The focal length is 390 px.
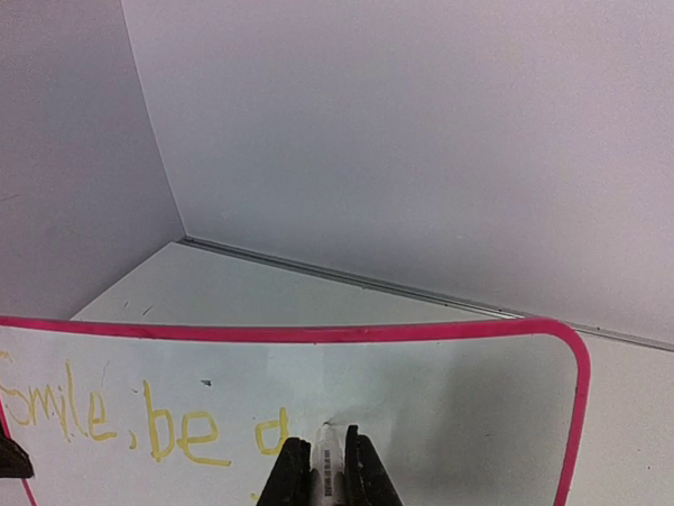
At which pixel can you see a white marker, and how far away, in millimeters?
(330, 487), 69 millimeters

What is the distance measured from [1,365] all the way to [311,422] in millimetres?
212

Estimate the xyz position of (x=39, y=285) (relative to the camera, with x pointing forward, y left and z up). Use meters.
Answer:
(0.576, 0.554, -0.059)

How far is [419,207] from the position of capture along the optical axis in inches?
20.64

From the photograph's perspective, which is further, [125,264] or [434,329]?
[125,264]

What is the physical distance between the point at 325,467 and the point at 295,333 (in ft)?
0.250

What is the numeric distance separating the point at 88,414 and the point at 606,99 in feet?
1.684

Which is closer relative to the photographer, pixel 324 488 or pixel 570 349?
pixel 324 488

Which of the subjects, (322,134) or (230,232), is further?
(230,232)

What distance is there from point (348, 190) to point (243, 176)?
0.216 metres

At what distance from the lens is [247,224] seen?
0.743m

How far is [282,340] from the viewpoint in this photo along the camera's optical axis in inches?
5.91

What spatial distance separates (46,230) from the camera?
57.6 centimetres

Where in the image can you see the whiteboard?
(445, 415)

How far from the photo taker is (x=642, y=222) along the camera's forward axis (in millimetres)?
362

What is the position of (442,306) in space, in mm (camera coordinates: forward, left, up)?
(530, -149, -75)

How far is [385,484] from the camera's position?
0.069m

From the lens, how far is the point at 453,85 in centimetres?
41.1

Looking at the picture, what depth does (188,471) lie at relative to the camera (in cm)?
15.7
